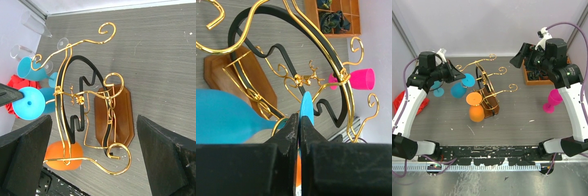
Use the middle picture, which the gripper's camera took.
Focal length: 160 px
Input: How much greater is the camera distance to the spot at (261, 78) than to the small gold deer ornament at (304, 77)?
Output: 7in
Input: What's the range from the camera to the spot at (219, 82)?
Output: 14in
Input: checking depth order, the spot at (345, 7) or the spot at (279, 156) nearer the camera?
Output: the spot at (279, 156)
